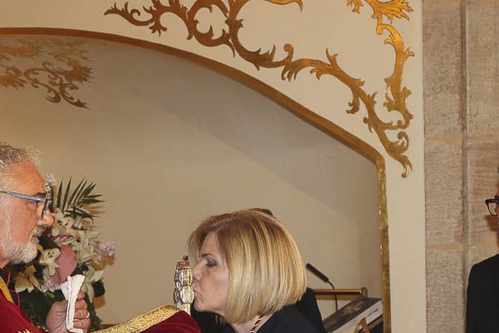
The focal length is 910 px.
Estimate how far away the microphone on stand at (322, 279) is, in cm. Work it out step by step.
Endpoints: (306, 263), (338, 307)
True span: about 36.2 cm
Span in pixels = sqrt((338 - 306)^2 + (307 - 263)^2) = 54 px
Depth = focal length * true span / span in pixels = 910 * 36.2 / 54 = 610.0 cm
